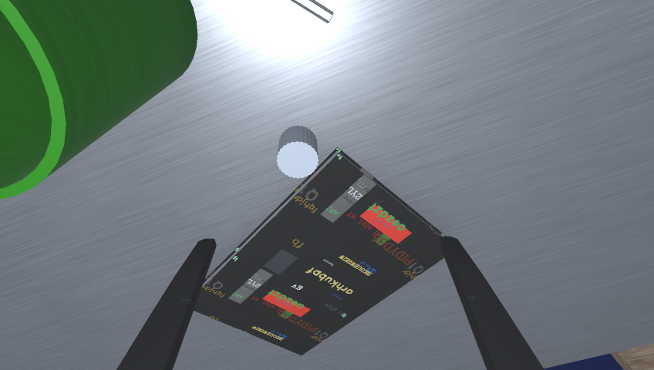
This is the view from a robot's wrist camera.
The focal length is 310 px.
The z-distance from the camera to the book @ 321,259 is 24.5 centimeters.
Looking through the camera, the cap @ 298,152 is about 17.8 centimeters away.
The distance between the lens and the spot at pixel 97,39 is 8.4 centimeters.
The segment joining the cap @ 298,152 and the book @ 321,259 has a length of 10.3 centimeters.
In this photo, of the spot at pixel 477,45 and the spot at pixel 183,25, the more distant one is the spot at pixel 477,45.
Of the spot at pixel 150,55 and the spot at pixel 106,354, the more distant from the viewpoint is the spot at pixel 106,354.
